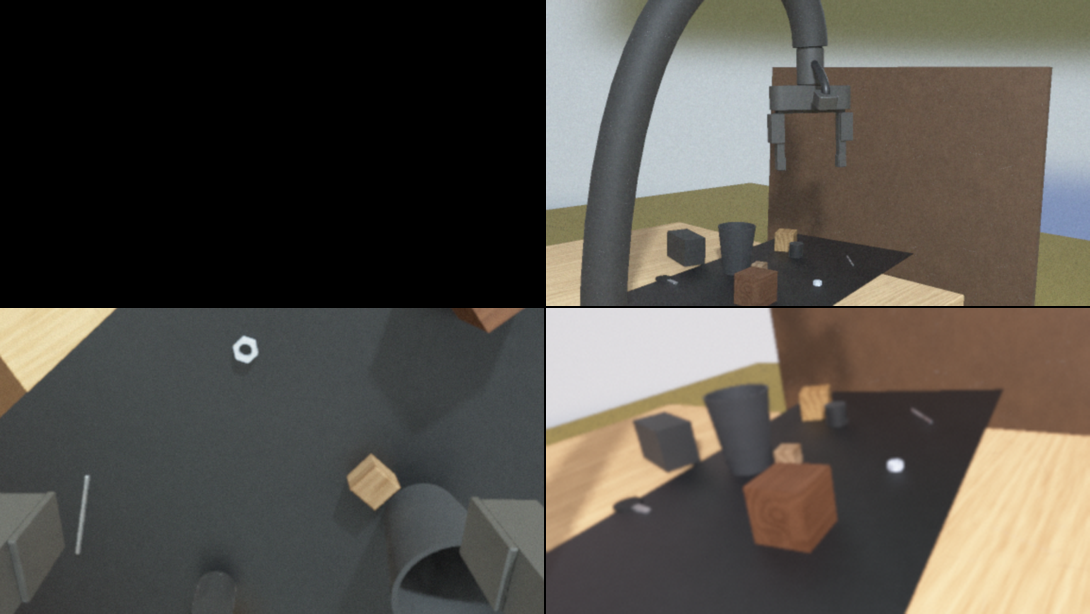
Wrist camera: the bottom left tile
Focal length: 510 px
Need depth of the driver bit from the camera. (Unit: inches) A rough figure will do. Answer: 14 inches
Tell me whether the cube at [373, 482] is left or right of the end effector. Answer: Right
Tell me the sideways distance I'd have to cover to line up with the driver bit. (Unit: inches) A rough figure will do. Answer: Left 5 inches
